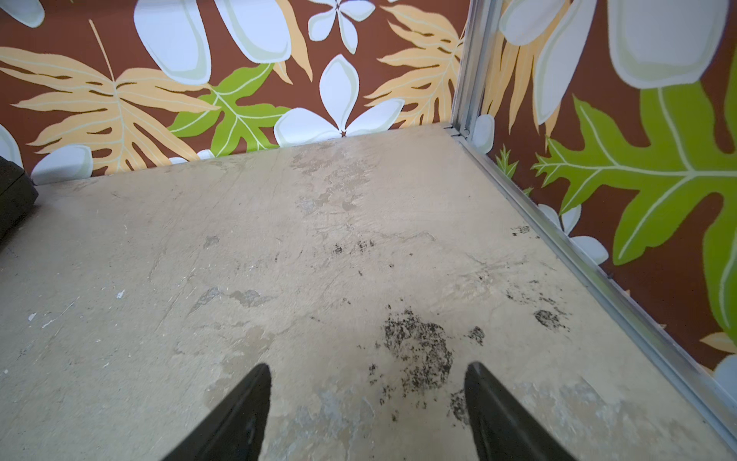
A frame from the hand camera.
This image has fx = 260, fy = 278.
Query: Hey, which is nearer the camera, the table at (278, 239) or the spot at pixel (146, 87)? Tell me briefly.
Result: That would be the table at (278, 239).
Query: Estimate the camera's range to the spot at pixel (494, 418). Tell me briefly.
Result: It's 7.5 centimeters away.
Query: Is the spot at pixel (180, 73) less than 80 centimeters away from where the picture was taken? True or false?
Result: true
Query: Give the depth of the spot at pixel (316, 75) relative to the camera. Tell me briefly.
Result: Roughly 40.6 centimeters.
Query: camera to the spot at pixel (535, 92) distance pls
Tell me briefly.
Result: It's 34.1 centimeters away.
Query: Is the spot at pixel (274, 308) further away from the camera than the spot at pixel (524, 57)? True or false?
Result: false
